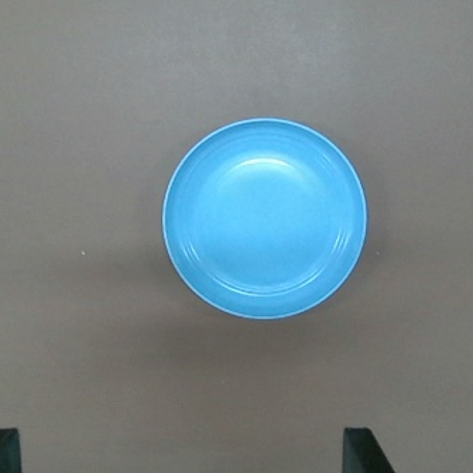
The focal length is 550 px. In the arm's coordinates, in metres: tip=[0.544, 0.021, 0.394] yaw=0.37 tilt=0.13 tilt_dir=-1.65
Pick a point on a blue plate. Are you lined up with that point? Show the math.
Blue plate: pixel (264, 206)
Where the gripper would land: (229, 215)
Error right in the image ≈ 0.036 m
Error up in the image ≈ 0.009 m
Image right, in the arm's axes = (cos(yaw), sin(yaw)) = (cos(0.37), sin(0.37)) = (0.932, 0.362)
Image up, in the arm's axes = (-sin(yaw), cos(yaw)) = (-0.362, 0.932)
Move = error right × image right + error up × image up = 0.036 × (0.932, 0.362) + 0.009 × (-0.362, 0.932) = (0.030, 0.021) m
Goal = tip + move = (0.544, 0.021) + (0.030, 0.021) = (0.574, 0.042) m
Length of the move = √(0.030² + 0.021²) = 0.037 m
Lined up (within 0.02 m)? 0.037 ≥ 0.02, so no
